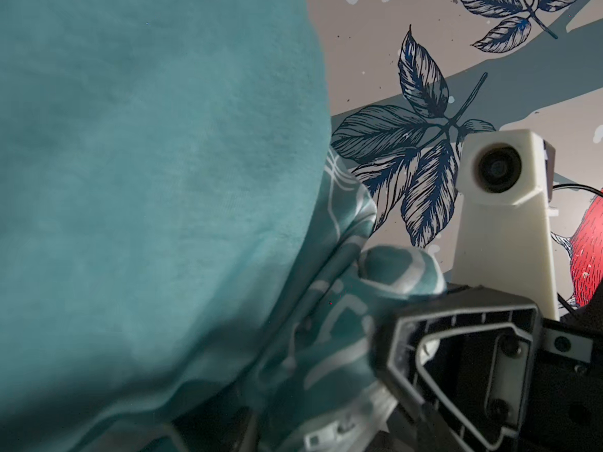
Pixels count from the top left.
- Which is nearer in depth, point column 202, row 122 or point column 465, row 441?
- point column 202, row 122
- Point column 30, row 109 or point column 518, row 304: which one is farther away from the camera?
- point column 518, row 304
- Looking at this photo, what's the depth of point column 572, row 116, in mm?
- 463 mm
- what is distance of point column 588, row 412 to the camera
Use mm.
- 119 mm
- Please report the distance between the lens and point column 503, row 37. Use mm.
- 473 mm
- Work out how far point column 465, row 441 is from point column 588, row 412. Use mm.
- 51 mm
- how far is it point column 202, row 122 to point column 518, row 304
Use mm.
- 127 mm
